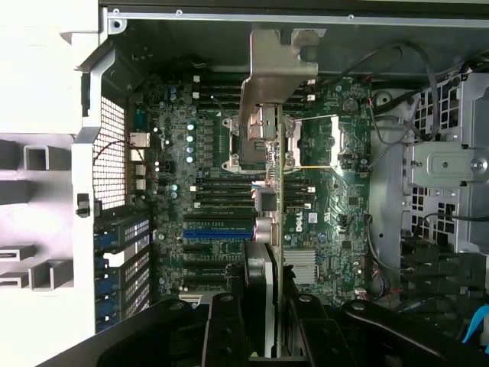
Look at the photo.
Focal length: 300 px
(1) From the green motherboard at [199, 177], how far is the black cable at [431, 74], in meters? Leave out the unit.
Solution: 0.281
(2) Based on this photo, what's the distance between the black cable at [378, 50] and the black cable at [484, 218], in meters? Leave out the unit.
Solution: 0.211
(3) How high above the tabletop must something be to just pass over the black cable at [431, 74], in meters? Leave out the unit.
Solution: 0.109
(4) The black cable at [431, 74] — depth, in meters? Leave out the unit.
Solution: 0.310
